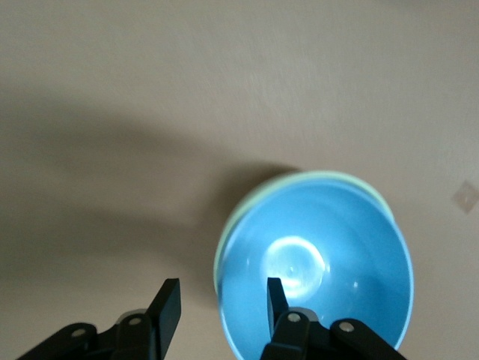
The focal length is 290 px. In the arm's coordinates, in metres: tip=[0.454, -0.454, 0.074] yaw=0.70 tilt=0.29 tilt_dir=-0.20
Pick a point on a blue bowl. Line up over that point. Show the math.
Blue bowl: pixel (319, 232)
Where the gripper would land: (220, 278)
Gap right in the picture: about 0.083 m
Gap up in the picture: about 0.002 m
Picture right, in the arm's axes = (cos(yaw), sin(yaw)) = (cos(0.70), sin(0.70)) = (0.765, 0.644)
Picture up, in the arm's axes = (-sin(yaw), cos(yaw)) = (-0.644, 0.765)
Move = gap right * picture right + gap up * picture up = 0.083 * (0.765, 0.644) + 0.002 * (-0.644, 0.765) = (0.062, 0.055) m
Target = tip + move = (0.454, -0.454) + (0.062, 0.055) = (0.516, -0.399) m
Distance to move = sqrt(0.062^2 + 0.055^2) = 0.083 m
Lined up to begin with (within 0.02 m)? 0.083 >= 0.02, so no
